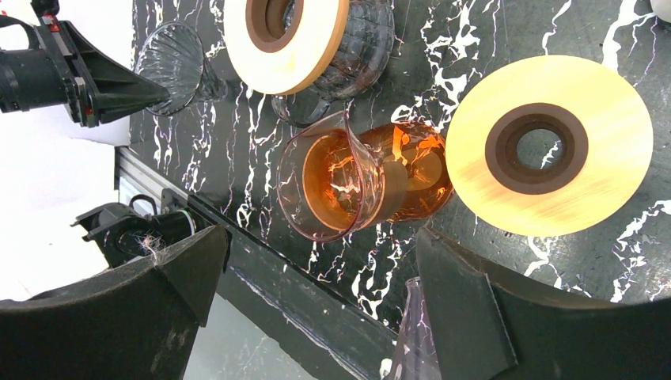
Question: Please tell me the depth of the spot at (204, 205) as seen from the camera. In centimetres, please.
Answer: 53.8 centimeters.

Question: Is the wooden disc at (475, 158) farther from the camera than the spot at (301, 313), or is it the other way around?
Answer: The spot at (301, 313).

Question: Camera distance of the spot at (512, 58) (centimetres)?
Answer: 25.2 centimeters.

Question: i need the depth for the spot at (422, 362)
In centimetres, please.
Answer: 33.1 centimeters.

